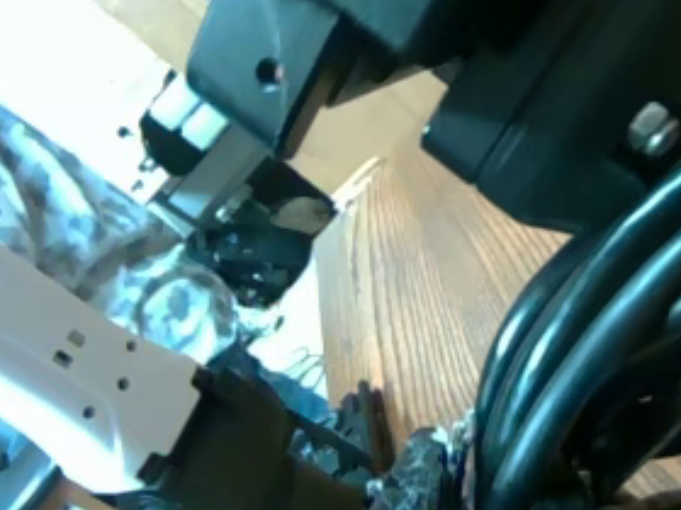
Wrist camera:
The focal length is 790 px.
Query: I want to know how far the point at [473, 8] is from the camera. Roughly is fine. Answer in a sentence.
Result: Looking through the camera, the point at [473, 8] is about 3 inches away.
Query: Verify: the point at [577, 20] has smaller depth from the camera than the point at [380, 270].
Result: yes
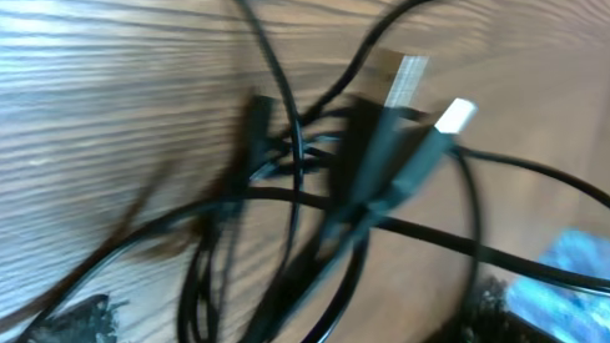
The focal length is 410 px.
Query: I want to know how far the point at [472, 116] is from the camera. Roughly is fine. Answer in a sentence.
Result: Looking through the camera, the point at [472, 116] is about 15 inches away.
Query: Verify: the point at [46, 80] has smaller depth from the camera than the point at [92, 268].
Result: yes
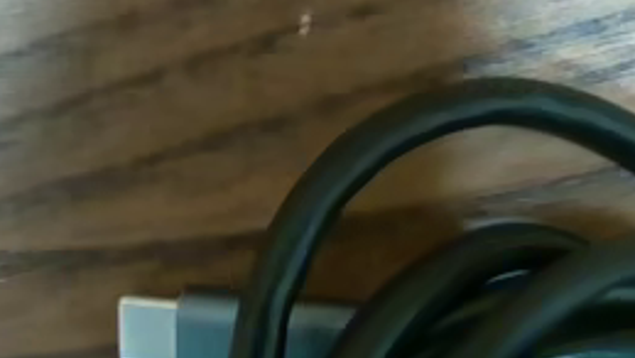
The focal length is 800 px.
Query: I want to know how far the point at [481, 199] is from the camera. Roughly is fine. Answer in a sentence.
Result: Looking through the camera, the point at [481, 199] is about 3 inches away.
